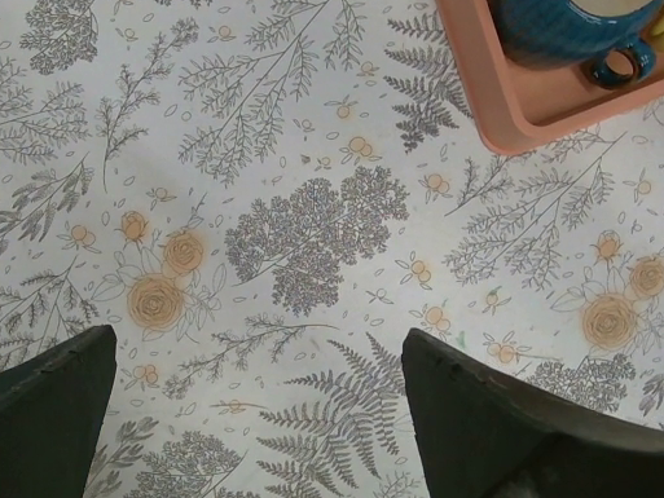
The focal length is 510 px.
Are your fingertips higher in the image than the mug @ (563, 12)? no
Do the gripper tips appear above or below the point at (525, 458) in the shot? above
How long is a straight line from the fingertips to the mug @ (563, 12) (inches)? 10.1 inches
